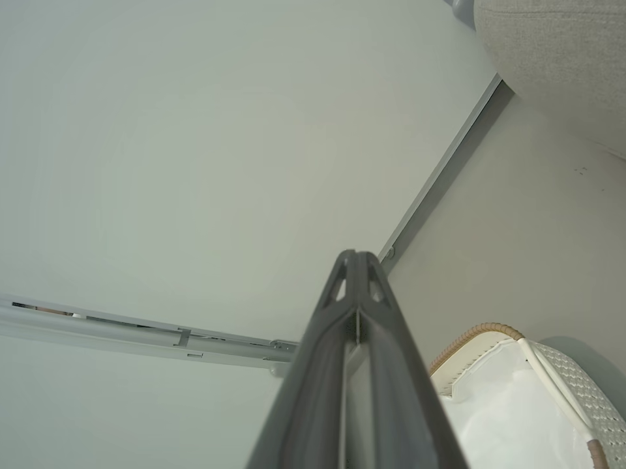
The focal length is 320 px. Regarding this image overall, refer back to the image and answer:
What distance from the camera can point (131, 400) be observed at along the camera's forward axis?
70.5cm

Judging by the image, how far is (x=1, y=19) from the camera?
507 millimetres

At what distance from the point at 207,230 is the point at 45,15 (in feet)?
1.485

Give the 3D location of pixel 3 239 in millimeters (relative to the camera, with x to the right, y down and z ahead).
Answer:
(-659, 10, 724)

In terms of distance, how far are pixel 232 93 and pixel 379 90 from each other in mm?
280

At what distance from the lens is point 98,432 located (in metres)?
0.639

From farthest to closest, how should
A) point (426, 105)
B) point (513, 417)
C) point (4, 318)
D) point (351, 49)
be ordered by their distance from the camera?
point (4, 318) > point (426, 105) > point (351, 49) > point (513, 417)

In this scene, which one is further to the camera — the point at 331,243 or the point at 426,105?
the point at 331,243

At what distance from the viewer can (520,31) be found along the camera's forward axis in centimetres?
26.3

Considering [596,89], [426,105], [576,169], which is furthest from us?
[426,105]

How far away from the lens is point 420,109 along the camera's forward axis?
64.4cm

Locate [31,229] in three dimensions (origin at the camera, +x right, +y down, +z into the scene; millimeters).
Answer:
(-592, -10, 717)

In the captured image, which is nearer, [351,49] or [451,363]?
[451,363]

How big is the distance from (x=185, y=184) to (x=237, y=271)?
260 millimetres

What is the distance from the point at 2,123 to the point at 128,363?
0.536 m

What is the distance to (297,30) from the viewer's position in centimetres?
55.8

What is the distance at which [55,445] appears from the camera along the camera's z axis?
1.962 ft

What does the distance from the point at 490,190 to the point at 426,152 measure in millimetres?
160

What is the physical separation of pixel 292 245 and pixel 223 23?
0.478m

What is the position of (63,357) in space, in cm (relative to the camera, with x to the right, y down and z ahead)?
(-53.1, 26.4, 72.2)

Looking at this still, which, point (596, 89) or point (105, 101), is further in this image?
point (105, 101)

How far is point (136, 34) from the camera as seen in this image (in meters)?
0.542

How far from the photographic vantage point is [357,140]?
674 mm
